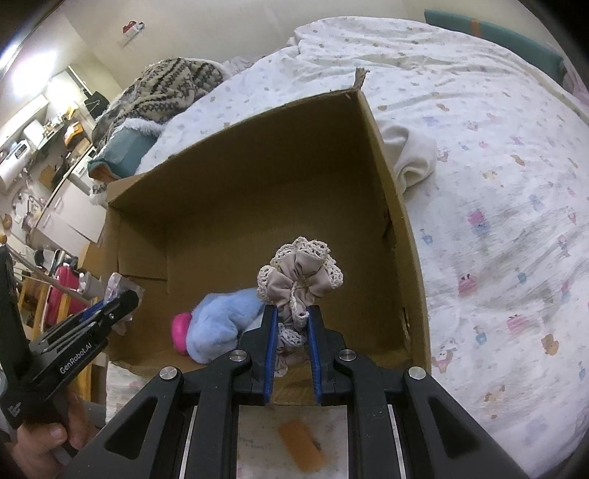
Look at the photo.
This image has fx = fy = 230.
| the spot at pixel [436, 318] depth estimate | 0.17 m |
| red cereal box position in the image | Can't see any red cereal box |
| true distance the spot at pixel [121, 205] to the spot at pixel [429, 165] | 0.34 m |
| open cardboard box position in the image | [257, 177] |
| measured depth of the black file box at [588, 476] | Not visible |
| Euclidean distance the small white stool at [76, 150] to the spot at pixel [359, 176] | Not in view |
